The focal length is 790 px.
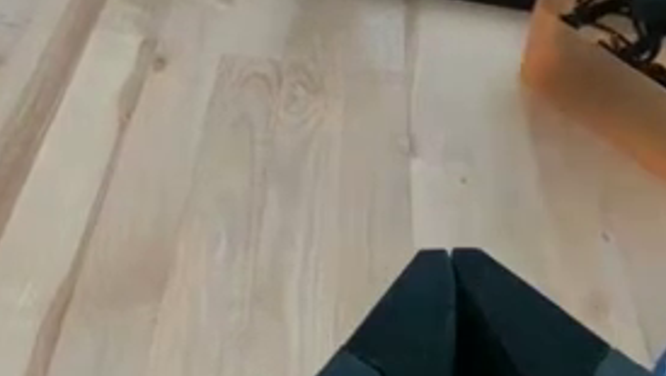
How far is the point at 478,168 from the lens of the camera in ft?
1.77

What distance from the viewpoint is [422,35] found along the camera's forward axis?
2.087 ft

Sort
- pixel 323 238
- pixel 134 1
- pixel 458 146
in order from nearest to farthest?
1. pixel 323 238
2. pixel 458 146
3. pixel 134 1

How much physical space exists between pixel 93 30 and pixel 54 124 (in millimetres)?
101

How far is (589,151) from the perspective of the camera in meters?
0.57

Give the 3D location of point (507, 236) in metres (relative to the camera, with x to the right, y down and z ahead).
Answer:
(0.113, 0.031, 0.503)

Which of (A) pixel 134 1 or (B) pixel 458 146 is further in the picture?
(A) pixel 134 1

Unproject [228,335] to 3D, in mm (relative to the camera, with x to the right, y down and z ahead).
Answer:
(-54, 77, 421)

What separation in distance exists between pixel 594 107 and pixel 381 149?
17.6 centimetres

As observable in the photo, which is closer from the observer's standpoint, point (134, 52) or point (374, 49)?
point (134, 52)

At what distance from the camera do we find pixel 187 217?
470 millimetres

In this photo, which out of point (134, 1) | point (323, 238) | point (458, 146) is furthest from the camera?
point (134, 1)

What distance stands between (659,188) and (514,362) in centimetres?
53.4

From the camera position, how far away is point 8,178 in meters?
0.47

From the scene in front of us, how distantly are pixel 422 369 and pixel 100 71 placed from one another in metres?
0.51

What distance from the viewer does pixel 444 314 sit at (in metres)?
0.08

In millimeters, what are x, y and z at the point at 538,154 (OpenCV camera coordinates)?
(150, -25, 563)

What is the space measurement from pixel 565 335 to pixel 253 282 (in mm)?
379

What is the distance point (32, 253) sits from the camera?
43.5cm

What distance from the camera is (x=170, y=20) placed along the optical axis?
592 millimetres

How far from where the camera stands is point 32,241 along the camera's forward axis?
17.32 inches

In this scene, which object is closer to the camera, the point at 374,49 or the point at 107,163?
the point at 107,163

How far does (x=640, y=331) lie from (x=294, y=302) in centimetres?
21.0
